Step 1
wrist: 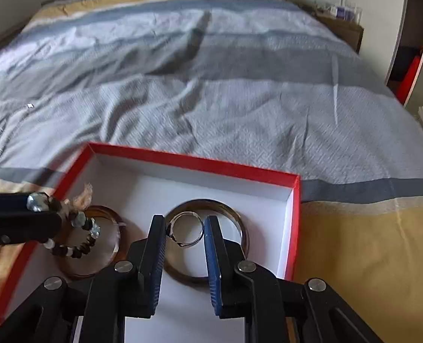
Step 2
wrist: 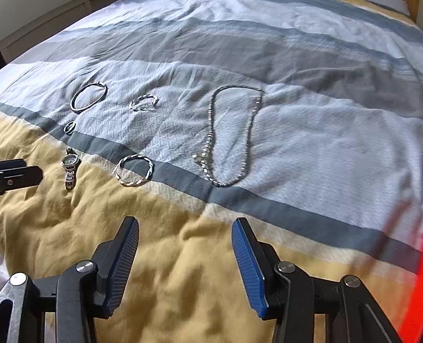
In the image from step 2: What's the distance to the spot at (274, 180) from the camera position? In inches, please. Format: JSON {"answer_in": 8.2}
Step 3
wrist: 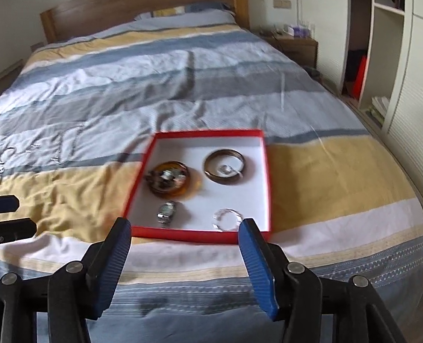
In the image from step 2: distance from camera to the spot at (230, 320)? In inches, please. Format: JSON {"answer_in": 5.5}
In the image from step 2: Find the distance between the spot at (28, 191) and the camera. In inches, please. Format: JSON {"answer_in": 8.3}
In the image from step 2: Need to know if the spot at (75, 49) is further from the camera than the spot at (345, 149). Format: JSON {"answer": true}
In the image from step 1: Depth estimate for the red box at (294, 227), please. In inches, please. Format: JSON {"answer_in": 6.0}
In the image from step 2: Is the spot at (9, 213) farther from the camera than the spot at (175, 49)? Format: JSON {"answer": false}
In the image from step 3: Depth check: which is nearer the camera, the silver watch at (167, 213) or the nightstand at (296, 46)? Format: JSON {"answer": "silver watch"}
